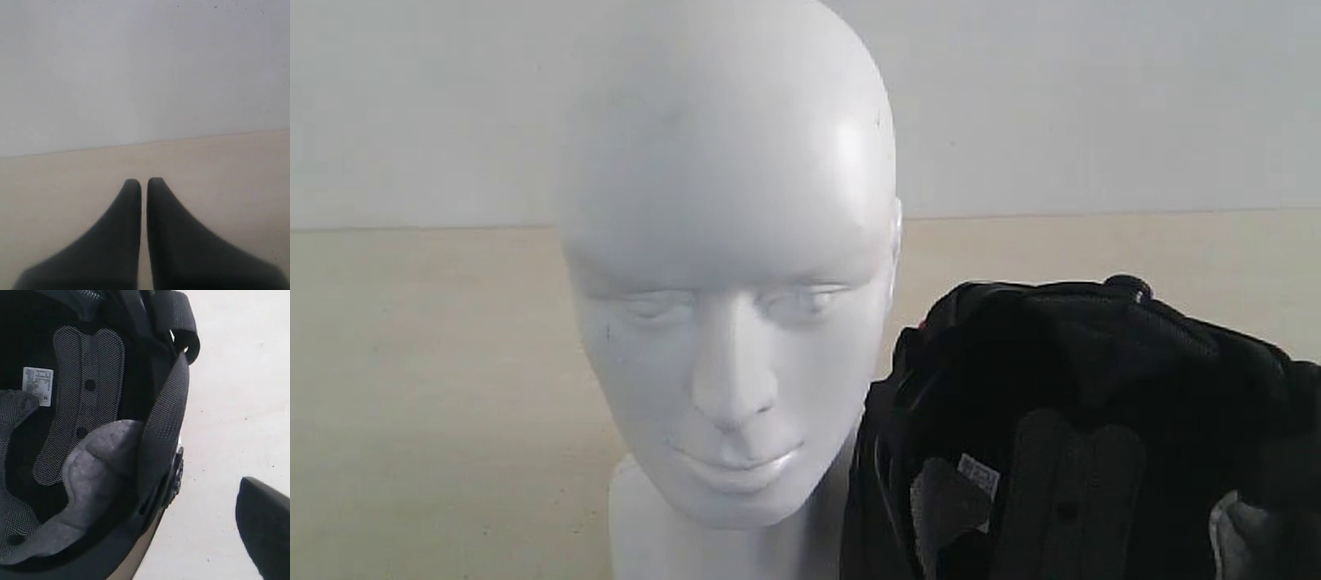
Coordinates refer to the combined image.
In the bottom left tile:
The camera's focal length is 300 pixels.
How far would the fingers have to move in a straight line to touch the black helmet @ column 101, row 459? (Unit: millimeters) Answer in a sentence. I estimate 56 mm.
